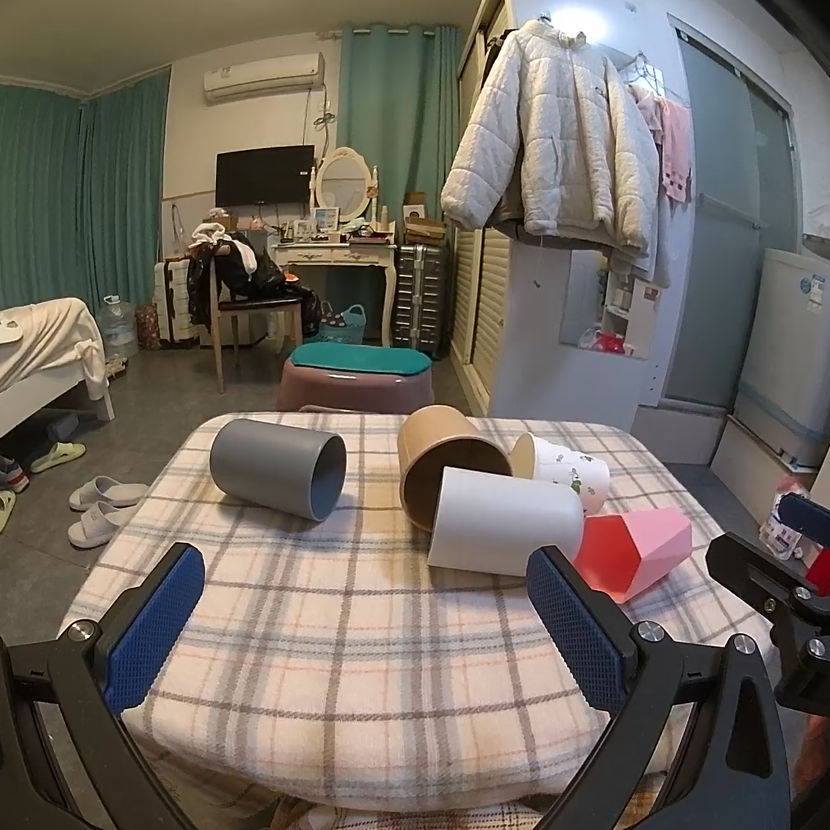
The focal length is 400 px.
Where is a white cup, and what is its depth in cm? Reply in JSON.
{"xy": [491, 518], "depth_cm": 23.8}
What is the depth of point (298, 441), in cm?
30.3
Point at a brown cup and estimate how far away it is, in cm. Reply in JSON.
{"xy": [437, 438], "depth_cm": 28.5}
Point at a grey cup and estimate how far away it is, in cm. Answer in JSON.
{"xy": [277, 466], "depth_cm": 29.5}
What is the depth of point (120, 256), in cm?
270.5
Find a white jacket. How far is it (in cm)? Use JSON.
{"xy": [565, 131], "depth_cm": 74.0}
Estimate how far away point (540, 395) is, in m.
1.285
